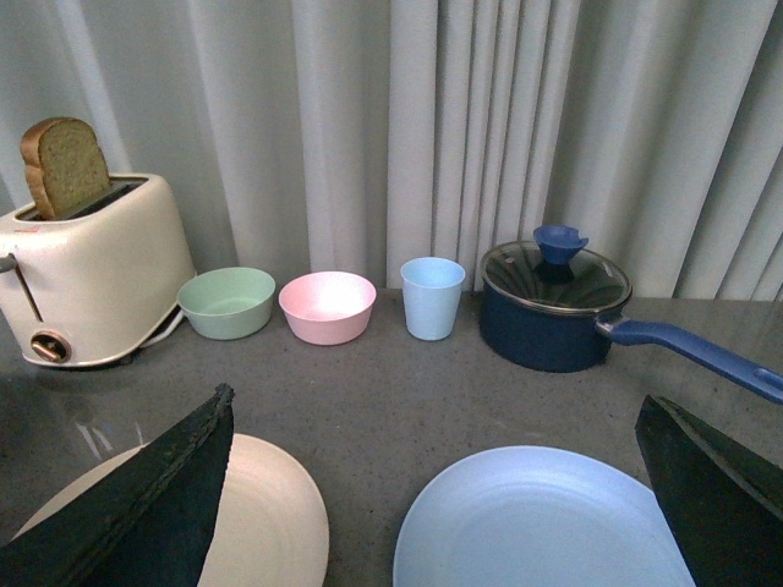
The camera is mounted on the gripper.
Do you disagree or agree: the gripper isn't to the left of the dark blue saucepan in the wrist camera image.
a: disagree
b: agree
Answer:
a
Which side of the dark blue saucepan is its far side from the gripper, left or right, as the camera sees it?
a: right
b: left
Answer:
a
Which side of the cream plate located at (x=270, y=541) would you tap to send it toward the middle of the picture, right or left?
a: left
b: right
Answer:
a
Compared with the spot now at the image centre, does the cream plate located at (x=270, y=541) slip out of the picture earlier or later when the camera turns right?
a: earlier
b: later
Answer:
a
